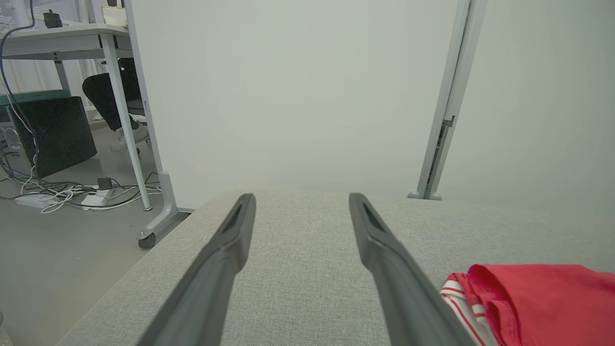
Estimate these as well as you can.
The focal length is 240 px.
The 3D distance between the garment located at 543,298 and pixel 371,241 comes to 0.253 m.
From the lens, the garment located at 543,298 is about 0.206 m away.
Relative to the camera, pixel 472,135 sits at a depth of 0.715 m.
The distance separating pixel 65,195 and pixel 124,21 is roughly 0.971 m.
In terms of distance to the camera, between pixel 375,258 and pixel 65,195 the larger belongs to pixel 65,195.
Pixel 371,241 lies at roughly 0.076 m from the camera.
